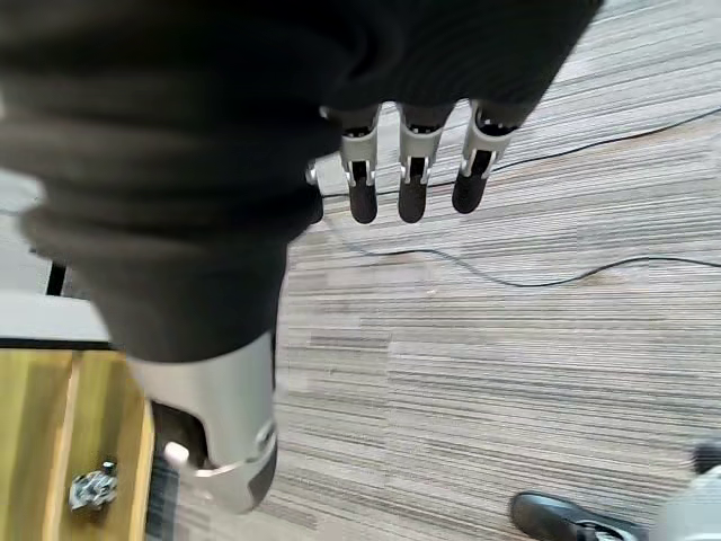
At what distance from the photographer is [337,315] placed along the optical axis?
0.775m

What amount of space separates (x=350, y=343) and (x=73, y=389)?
57.5 cm

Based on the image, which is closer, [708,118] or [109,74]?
[109,74]

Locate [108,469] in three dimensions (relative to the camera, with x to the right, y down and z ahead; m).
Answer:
(-0.578, 0.450, 0.865)

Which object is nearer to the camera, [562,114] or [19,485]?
[562,114]

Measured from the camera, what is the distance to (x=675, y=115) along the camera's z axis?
547 mm

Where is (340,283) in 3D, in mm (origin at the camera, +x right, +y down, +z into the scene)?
(-8, -7, 784)

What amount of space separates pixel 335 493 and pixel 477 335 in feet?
1.378

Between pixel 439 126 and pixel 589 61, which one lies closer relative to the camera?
pixel 439 126

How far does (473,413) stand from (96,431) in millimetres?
862

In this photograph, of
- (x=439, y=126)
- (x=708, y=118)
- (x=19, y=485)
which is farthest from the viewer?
(x=19, y=485)

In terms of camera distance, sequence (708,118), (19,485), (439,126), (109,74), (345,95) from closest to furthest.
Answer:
(109,74) < (345,95) < (439,126) < (708,118) < (19,485)

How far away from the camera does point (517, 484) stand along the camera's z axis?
0.564m

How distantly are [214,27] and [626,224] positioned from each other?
27.24 inches

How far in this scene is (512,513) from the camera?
55.8cm

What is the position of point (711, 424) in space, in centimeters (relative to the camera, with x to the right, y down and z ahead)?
(49.5, 18.7, 46.7)

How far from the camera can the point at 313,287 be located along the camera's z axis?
2.680 feet

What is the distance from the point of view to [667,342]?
0.506 meters

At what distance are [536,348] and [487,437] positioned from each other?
0.559 ft

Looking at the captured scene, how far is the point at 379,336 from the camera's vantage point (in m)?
0.719

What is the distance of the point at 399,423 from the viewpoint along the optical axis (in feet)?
2.195

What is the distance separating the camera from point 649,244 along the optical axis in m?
0.536
